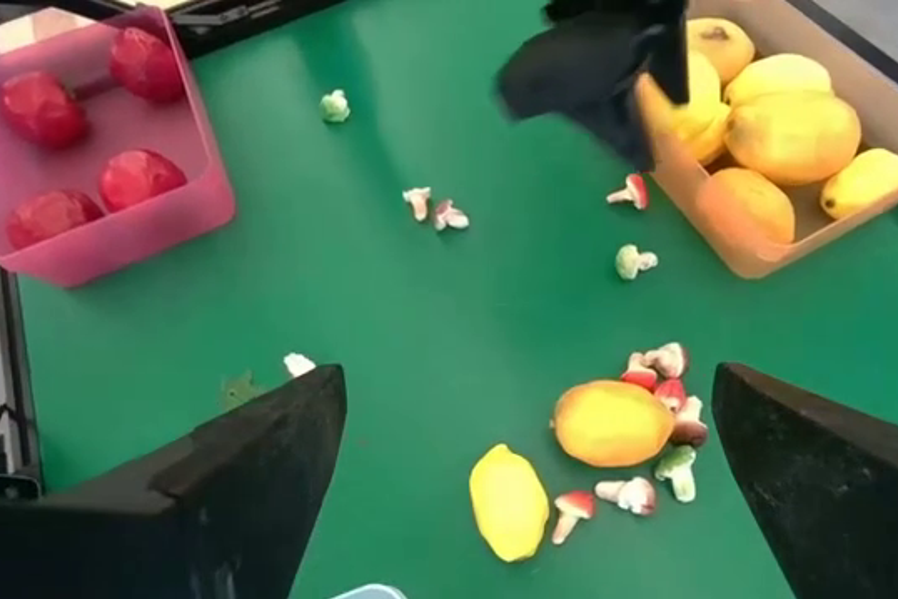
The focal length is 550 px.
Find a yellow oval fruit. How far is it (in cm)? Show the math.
Position in the image: (792, 139)
Edge pixels: (725, 138), (860, 138)
Size in the image = 860 − 725 = 135 px
Real size ≈ 10.0 cm
Depth = focal length × real size / size in the image = 550 × 10.0 / 135 = 40.7 cm
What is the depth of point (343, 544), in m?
0.373
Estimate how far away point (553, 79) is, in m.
0.242
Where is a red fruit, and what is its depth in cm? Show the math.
Position in the image: (42, 110)
Edge pixels: (19, 134), (65, 88)
Size in the image = √((65 − 19)² + (134 − 88)²) = 65 px
Real size ≈ 6.1 cm
Depth = focal length × real size / size in the image = 550 × 6.1 / 65 = 51.6 cm
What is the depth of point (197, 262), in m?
0.488
